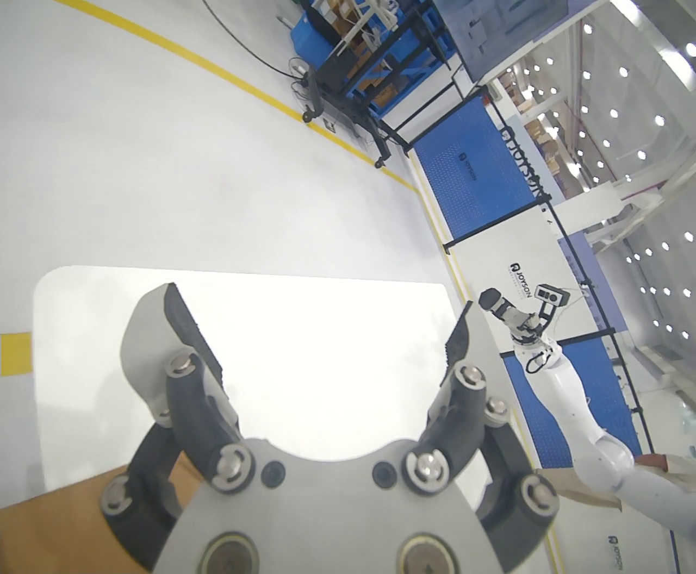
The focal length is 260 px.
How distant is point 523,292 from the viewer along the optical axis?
272.3 cm

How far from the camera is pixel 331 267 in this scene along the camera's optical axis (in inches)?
60.19

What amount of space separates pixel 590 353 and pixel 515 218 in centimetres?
152.9

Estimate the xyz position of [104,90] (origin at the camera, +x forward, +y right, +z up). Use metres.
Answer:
(0.915, -0.880, 0.778)

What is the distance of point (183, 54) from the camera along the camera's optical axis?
4.176 feet

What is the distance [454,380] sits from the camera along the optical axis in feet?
0.265

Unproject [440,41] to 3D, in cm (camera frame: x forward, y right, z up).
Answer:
(189.3, 83.8, 194.3)

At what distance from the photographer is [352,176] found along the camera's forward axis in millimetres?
2143

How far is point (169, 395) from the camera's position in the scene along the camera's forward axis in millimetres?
73

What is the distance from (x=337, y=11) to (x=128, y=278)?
12.206 feet

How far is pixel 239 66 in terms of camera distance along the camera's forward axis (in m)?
1.584

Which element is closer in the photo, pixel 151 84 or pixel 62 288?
pixel 62 288

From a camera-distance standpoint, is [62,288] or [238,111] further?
[238,111]

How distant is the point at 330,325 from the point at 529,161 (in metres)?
3.493

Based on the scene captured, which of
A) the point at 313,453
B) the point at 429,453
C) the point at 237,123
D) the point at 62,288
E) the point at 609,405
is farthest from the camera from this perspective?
the point at 609,405

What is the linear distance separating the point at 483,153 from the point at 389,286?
127.09 inches

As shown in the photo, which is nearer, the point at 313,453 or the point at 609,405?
the point at 313,453

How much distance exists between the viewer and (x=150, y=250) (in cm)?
86.0

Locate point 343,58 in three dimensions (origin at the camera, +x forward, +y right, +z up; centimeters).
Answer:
(183.4, 8.1, 171.3)

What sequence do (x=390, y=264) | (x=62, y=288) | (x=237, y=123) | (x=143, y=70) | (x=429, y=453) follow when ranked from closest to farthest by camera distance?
(x=429, y=453) → (x=62, y=288) → (x=143, y=70) → (x=237, y=123) → (x=390, y=264)

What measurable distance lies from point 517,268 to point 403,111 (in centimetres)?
224.2

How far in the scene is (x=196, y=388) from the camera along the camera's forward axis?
75 mm

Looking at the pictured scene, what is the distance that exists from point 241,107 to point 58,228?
1188 mm
